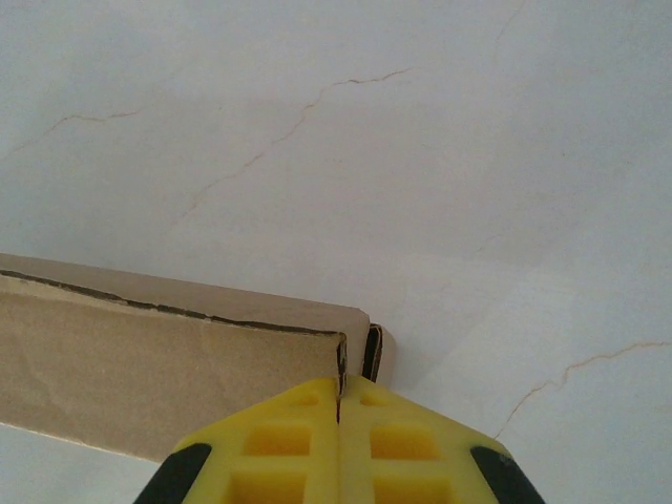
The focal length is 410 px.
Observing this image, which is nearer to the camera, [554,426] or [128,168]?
[554,426]

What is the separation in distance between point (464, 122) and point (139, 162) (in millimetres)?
262

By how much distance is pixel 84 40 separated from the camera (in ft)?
1.253

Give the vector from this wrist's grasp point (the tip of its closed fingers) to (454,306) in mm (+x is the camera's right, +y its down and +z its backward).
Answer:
(79, 2, -181)

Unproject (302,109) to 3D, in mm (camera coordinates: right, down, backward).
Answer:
(-25, -113, -329)

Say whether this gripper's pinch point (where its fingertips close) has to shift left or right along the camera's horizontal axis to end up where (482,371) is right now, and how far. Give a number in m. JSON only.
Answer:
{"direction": "right", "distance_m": 0.094}

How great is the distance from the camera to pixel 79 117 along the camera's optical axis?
0.362 meters

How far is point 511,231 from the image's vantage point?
0.281 meters

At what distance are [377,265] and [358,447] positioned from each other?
0.751 ft

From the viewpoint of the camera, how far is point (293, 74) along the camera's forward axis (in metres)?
0.338

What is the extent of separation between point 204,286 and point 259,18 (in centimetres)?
23.7

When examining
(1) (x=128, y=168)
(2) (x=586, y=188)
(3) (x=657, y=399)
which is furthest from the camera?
(1) (x=128, y=168)

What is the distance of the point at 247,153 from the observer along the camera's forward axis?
0.327 metres

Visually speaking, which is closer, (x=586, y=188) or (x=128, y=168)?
(x=586, y=188)

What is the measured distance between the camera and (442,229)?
28.9 cm

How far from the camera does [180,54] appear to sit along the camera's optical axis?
1.183ft

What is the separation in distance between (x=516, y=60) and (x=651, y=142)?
11.0cm

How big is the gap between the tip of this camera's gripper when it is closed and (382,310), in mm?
191

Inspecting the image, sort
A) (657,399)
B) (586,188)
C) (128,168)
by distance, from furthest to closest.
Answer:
(128,168) → (586,188) → (657,399)

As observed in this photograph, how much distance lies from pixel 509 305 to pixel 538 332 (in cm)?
2.4

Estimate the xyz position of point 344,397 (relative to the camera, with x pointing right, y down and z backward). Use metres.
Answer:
(0.002, 0.028, -0.080)

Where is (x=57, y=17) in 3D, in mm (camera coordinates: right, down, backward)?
(-267, -226, -394)

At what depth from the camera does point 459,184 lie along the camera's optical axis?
0.294 metres

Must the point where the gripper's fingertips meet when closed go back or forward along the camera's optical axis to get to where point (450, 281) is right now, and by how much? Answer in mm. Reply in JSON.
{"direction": "forward", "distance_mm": 185}

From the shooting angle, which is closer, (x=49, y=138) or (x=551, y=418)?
(x=551, y=418)

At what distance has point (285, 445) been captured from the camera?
0.072 m
